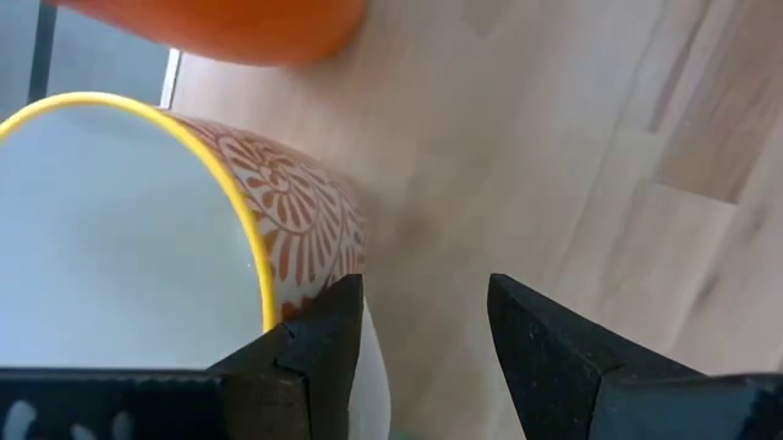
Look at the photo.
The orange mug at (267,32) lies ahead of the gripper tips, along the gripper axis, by 3.8cm.
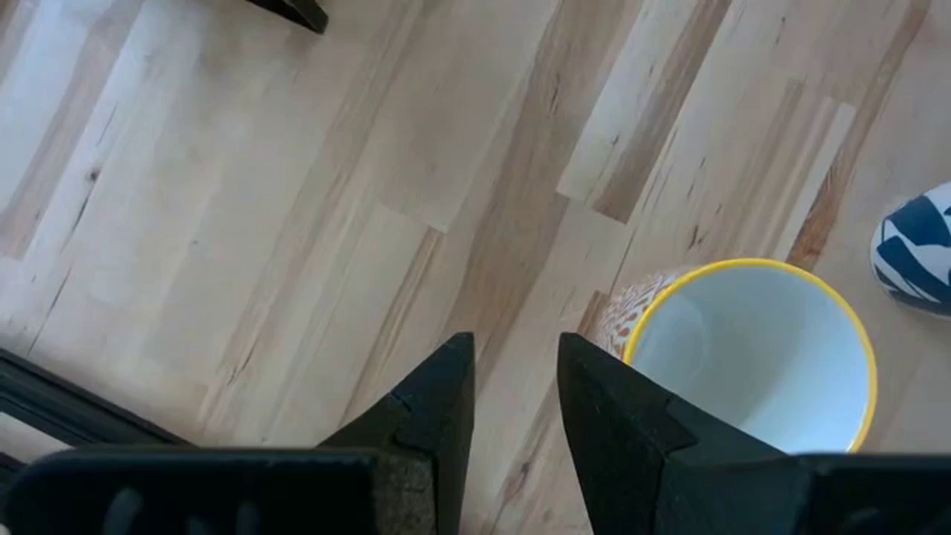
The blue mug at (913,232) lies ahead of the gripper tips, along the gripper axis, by 12.7cm.
